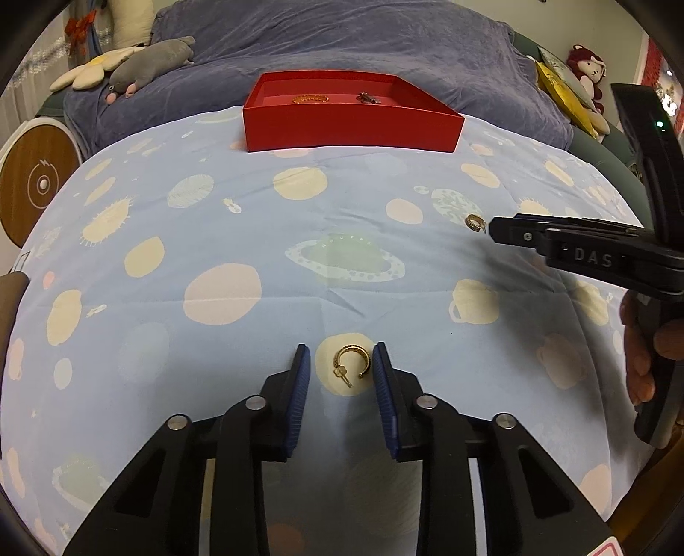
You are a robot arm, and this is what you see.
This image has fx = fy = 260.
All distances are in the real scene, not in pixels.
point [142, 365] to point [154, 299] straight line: 44 millimetres.
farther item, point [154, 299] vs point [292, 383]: Point [154, 299].
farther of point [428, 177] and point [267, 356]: Point [428, 177].
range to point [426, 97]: 293 millimetres.
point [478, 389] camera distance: 121 millimetres.
